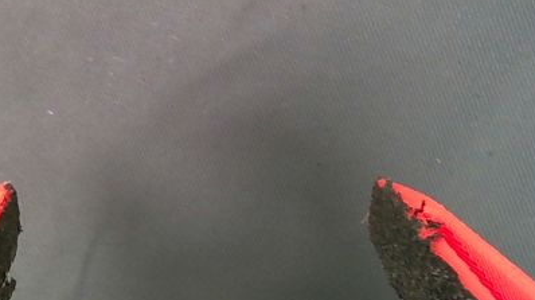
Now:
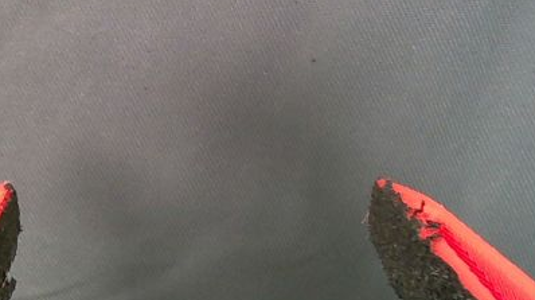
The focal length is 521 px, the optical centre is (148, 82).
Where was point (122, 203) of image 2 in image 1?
[283, 272]
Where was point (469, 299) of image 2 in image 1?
on the gripper
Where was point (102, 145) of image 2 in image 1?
[271, 215]
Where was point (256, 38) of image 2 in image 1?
[434, 127]
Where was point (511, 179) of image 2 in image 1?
out of view
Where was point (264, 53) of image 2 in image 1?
[440, 141]
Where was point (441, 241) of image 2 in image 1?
on the gripper
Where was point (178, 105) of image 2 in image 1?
[349, 183]
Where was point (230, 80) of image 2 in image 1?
[404, 164]
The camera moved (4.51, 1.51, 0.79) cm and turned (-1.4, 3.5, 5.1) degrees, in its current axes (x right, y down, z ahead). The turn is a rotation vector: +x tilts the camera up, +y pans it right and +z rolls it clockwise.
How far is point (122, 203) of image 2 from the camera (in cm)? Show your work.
Same point in image 1: (283, 272)
Lens distortion: small
Corrected for the turn = (283, 272) rotated by (1.4, -3.5, -5.1) degrees = (264, 244)
Disparity in x = 264 - 122 = 142 px
Pixels from centre = 264 - 148 = 116 px
Depth = (focal length * move right - pixels from centre * move ahead) / disparity = (521 * 4.51 - 116 * 0.79) / 142 = (2349.71 - 91.64) / 142 = 2258.07 / 142 = 15.9 cm
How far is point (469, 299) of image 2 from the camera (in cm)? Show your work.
Same point in image 1: it moves with the camera, so can't triangulate
Estimated depth ~ 7.0 cm
